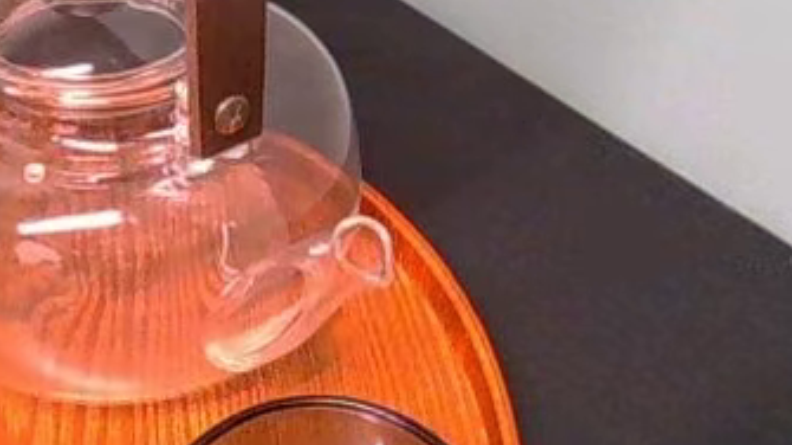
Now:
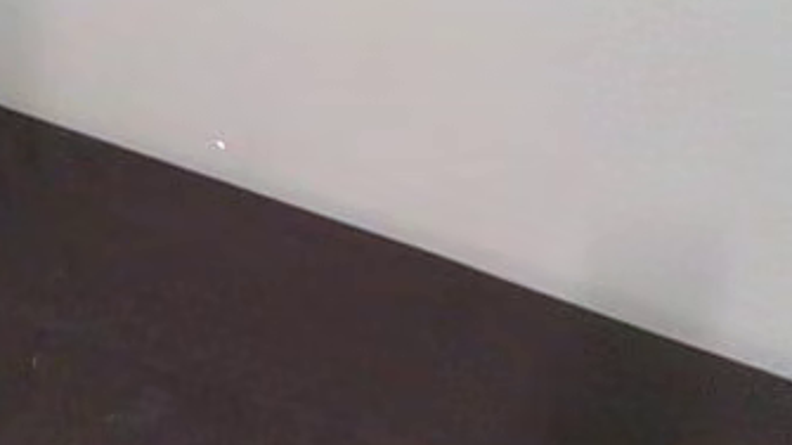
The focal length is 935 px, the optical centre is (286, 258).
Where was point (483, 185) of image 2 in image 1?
out of view
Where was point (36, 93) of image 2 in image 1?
[612, 93]
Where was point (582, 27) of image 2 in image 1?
out of view
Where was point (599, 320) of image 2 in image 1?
out of view
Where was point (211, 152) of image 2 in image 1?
out of view
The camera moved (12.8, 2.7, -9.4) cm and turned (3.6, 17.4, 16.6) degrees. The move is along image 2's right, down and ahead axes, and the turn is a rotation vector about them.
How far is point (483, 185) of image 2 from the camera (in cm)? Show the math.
Match in image 1: out of view, so can't triangulate
Estimated depth ≈ 38.4 cm
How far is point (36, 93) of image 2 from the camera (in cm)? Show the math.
Match in image 1: (612, 93)
Lens distortion: small
Without the rotation = (612, 93) rotated by (-3.6, -17.4, -16.6) degrees = (270, 118)
Parallax in x = 270 − 36 = 234 px
Pixels from centre = 270 − 286 = -16 px
Depth = (focal length × move right − pixels from centre × move ahead) / parallax = (935 × 12.8 − (-16) × (-9.4)) / 234 = (11968 − 150.4) / 234 = 11817.6 / 234 = 50.5 cm
